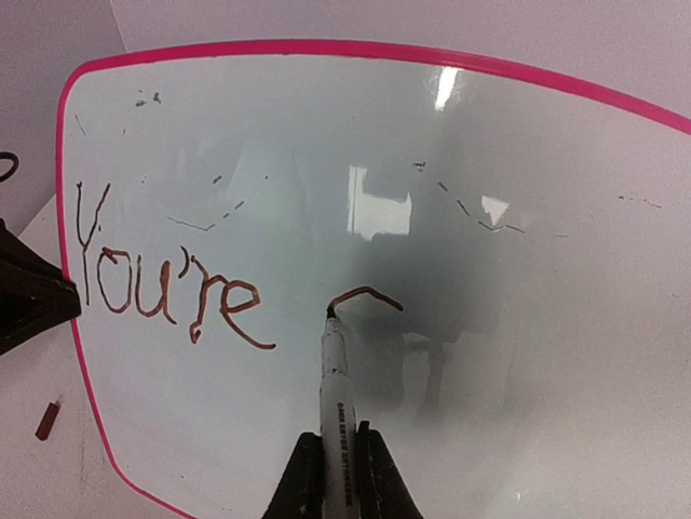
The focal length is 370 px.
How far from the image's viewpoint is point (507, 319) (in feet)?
0.414

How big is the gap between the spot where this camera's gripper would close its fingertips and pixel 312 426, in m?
0.075

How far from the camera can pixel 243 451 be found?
18.1 cm

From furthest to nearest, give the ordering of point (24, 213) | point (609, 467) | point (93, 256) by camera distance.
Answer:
1. point (24, 213)
2. point (93, 256)
3. point (609, 467)

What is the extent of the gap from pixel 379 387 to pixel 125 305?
0.447 feet

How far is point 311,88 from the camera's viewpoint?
122 mm

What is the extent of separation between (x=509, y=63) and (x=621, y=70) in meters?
0.375

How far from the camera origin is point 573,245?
113 millimetres

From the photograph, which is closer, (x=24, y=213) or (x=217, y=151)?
(x=217, y=151)

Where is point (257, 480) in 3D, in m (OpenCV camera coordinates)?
(-0.047, 0.127, 0.186)

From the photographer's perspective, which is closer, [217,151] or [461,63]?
[461,63]

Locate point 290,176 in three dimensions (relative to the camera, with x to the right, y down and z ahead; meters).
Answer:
(-0.017, -0.030, 0.133)

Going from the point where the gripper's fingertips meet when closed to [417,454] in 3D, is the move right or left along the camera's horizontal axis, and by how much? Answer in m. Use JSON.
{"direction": "right", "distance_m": 0.034}

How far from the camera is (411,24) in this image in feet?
1.265

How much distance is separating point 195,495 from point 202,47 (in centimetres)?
26.8

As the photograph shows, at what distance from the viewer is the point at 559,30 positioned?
1.022 feet

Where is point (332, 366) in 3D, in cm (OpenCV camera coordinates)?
(-0.2, 3.4, 11.6)

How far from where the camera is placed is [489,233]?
12.0 cm

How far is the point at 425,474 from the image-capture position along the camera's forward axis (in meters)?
0.154

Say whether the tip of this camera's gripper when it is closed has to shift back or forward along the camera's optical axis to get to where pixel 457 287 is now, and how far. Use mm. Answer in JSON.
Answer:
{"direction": "forward", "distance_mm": 34}

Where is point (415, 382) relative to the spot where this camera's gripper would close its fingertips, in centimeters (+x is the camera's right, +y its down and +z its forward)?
(2.9, -0.2, 4.9)

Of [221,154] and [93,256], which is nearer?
[221,154]

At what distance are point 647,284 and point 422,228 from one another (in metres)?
0.093

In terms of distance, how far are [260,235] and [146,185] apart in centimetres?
6.3

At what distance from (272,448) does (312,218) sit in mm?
121

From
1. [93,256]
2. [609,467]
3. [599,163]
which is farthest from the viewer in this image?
[93,256]

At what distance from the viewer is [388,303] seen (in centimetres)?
13.7
